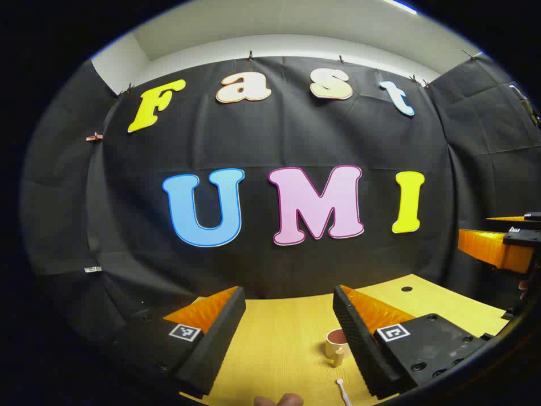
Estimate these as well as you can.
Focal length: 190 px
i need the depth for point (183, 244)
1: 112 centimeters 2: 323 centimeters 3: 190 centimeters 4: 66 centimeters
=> 4
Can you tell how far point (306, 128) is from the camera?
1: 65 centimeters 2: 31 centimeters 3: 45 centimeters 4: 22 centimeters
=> 1
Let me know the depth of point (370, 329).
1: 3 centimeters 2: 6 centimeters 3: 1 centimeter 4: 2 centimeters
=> 2
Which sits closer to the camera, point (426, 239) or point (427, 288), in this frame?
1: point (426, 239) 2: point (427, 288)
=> 2
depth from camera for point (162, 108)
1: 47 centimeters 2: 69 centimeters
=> 2
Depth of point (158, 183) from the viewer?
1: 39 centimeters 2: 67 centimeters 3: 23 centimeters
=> 2
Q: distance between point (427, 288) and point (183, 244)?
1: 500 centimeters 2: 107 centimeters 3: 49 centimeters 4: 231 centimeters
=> 2
